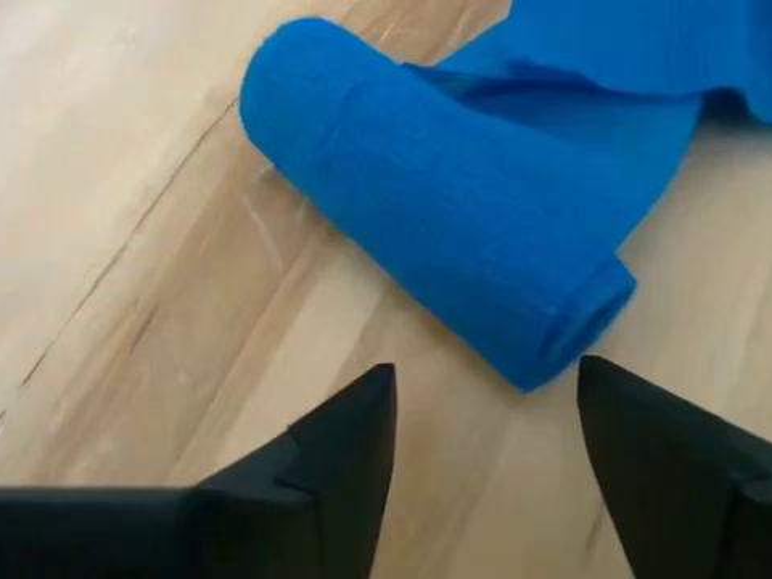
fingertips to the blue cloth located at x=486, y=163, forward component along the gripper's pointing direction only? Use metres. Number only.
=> 0.019
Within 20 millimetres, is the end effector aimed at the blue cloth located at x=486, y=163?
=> No
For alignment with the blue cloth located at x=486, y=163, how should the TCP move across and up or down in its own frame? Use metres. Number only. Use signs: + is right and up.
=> 0.001, 0.044
